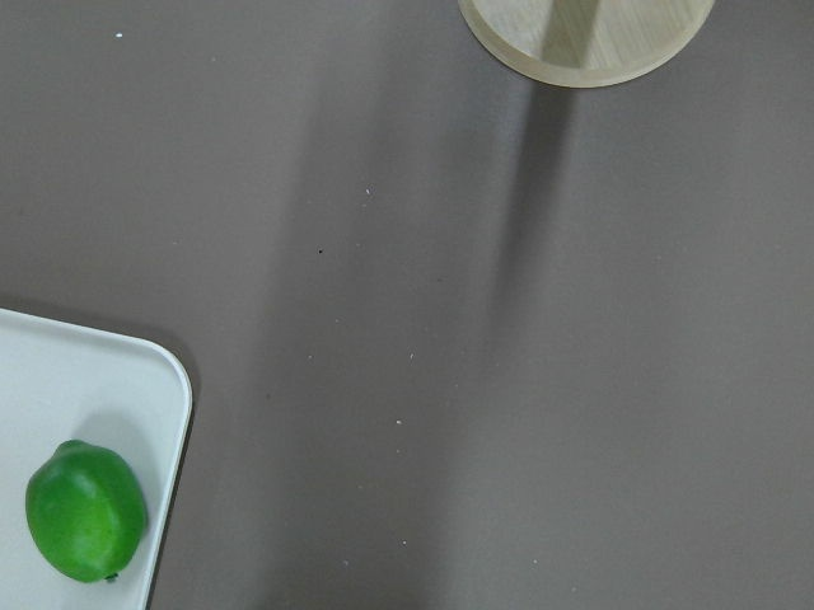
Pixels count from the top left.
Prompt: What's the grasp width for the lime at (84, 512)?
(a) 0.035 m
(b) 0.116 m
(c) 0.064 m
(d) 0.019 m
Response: (c) 0.064 m

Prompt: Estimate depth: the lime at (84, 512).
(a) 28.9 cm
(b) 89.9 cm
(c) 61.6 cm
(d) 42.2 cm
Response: (a) 28.9 cm

